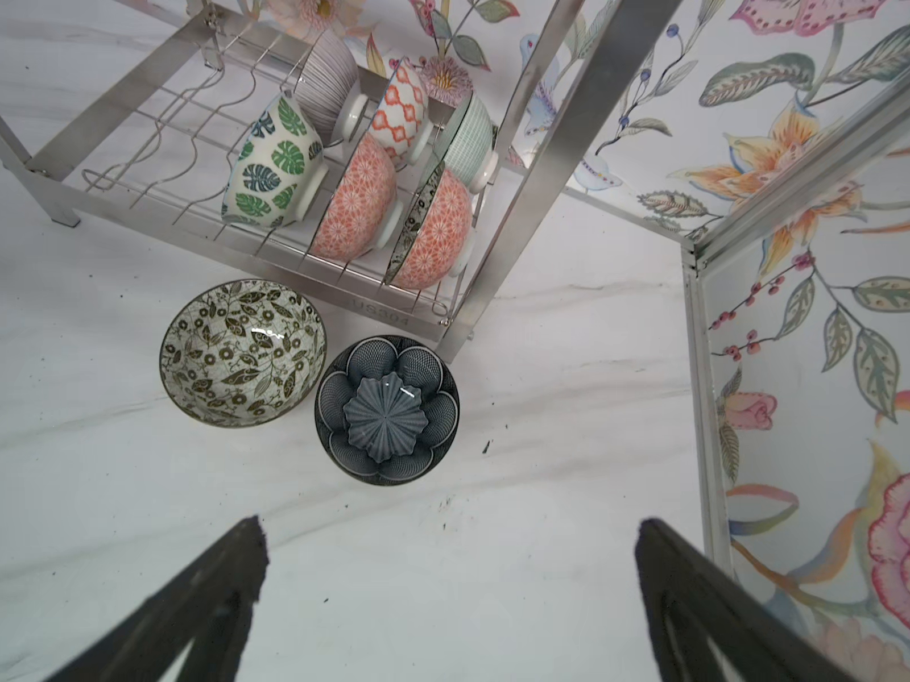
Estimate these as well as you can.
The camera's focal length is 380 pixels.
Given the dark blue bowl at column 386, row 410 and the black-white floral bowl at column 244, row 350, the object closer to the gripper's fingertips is the dark blue bowl.
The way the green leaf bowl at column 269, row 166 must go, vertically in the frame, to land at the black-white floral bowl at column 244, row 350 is down.
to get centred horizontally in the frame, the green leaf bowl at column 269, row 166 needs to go right.
